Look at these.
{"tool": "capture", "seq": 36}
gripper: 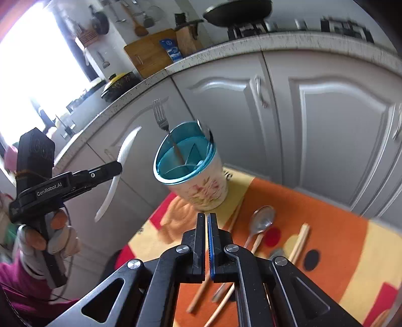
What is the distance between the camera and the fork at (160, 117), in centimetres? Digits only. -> 27.6
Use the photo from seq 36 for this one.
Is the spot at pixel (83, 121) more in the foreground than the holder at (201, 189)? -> no
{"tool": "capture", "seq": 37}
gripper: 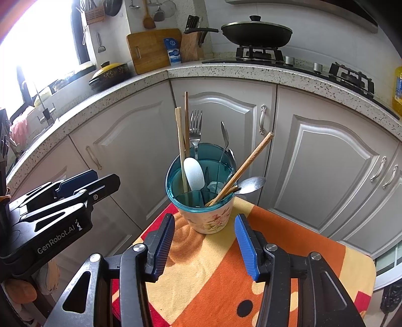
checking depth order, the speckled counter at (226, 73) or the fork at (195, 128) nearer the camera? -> fork
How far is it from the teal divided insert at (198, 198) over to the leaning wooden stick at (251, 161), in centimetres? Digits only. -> 14.6
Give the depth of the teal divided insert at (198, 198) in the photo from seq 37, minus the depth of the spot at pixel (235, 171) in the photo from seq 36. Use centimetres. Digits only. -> -7.3
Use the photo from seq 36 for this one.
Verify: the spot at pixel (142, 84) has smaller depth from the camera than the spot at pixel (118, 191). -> yes
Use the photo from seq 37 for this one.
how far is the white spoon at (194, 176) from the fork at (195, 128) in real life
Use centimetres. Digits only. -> 8.9
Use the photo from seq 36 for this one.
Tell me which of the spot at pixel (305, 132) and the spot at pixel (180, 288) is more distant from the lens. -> spot at pixel (305, 132)
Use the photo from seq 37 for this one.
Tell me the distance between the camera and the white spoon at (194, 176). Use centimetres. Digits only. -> 24.6
